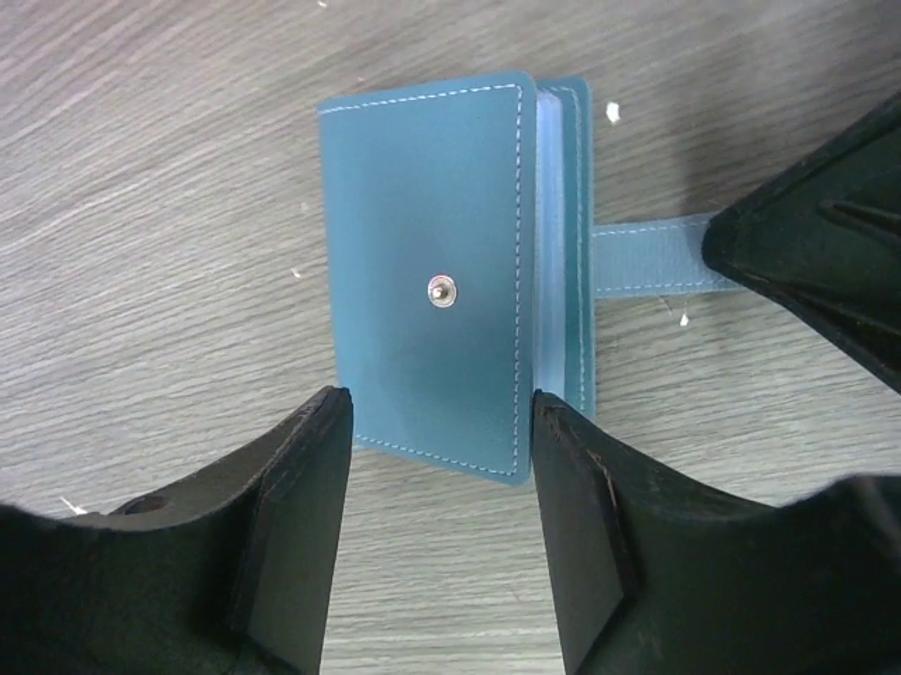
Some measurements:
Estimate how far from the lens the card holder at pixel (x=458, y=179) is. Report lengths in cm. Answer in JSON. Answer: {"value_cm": 14.0}
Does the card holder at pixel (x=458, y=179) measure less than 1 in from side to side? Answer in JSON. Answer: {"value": false}
